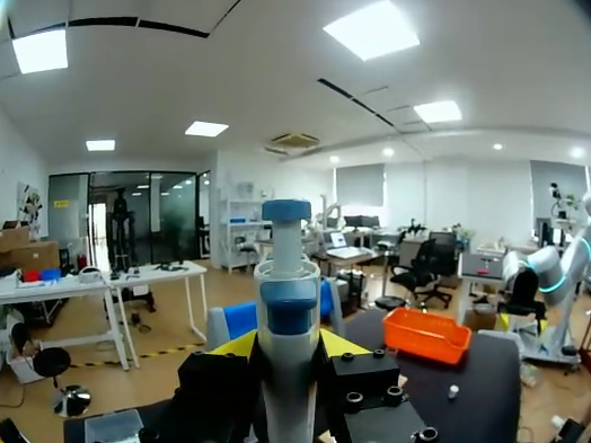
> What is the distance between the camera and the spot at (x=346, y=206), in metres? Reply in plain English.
Relative to the camera, the spot at (x=346, y=206) sits at a depth of 6.43m.
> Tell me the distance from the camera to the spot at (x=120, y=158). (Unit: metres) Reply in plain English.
Along the camera's viewing axis, the spot at (x=120, y=158) is 4.37m out.
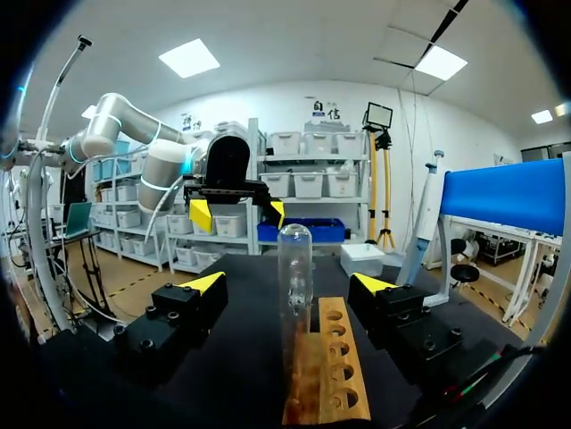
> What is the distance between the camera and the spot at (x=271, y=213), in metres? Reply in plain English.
Relative to the camera, the spot at (x=271, y=213) sits at a depth of 0.26m.
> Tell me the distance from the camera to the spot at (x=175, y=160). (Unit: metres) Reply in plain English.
Along the camera's viewing axis, the spot at (x=175, y=160) is 0.34m out.
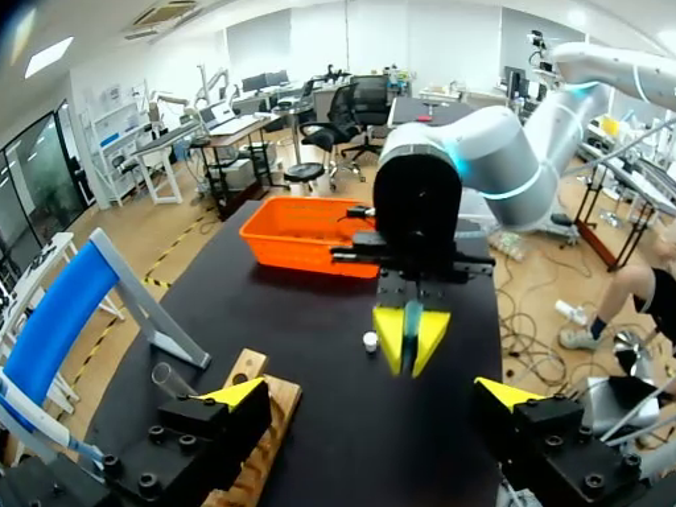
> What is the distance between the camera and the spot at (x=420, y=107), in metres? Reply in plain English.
Relative to the camera, the spot at (x=420, y=107) sits at a depth of 1.96m.
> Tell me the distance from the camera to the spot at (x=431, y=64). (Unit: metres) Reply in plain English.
Along the camera's viewing axis, the spot at (x=431, y=64) is 3.78m out.
